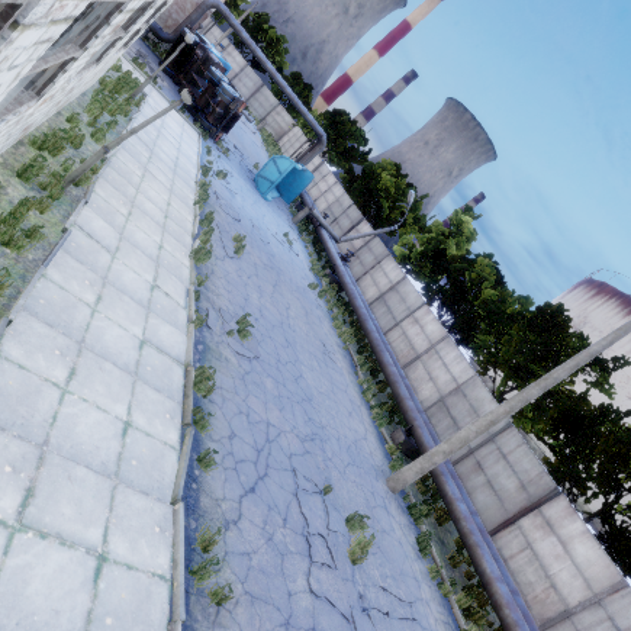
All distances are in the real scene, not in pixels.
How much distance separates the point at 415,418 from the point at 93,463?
511 inches

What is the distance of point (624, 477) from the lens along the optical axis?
17.6 m

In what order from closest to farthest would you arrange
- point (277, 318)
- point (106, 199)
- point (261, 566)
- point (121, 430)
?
point (121, 430)
point (261, 566)
point (106, 199)
point (277, 318)

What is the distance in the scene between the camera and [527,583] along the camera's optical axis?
14615mm

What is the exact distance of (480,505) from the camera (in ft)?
55.2

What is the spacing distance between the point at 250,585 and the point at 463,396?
14.8 metres

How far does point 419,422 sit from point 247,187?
52.6 ft

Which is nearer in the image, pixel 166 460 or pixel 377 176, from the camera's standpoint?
pixel 166 460

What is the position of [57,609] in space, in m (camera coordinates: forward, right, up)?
(4.67, -2.49, -2.84)

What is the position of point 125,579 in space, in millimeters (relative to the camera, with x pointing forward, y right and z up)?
(5428, -2144, -2974)

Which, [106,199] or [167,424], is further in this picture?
[106,199]

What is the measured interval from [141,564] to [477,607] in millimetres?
10174

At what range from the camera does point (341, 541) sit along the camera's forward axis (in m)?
9.65

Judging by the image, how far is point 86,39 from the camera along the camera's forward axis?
669 centimetres

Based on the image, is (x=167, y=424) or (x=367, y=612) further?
(x=367, y=612)

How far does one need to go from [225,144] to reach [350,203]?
1153 cm

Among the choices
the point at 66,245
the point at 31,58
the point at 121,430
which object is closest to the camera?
the point at 31,58

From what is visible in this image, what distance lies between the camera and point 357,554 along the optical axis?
9.52 m

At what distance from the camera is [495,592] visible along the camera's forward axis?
40.4 feet

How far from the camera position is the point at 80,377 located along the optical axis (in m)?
6.79

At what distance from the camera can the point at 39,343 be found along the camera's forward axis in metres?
6.59

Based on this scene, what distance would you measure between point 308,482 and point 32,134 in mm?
9660

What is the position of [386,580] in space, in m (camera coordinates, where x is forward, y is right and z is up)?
(10.16, 1.54, -5.67)
